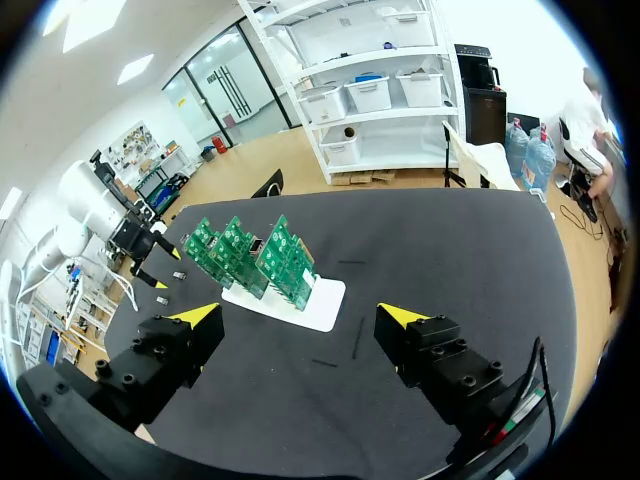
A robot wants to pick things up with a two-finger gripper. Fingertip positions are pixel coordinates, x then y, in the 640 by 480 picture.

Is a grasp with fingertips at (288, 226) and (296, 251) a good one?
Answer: No

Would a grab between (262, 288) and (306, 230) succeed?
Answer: Yes

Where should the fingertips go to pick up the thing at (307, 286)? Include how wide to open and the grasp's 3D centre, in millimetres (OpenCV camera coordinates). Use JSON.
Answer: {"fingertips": [[265, 287], [295, 230]], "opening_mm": 76, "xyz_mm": [-27, 25, 225]}

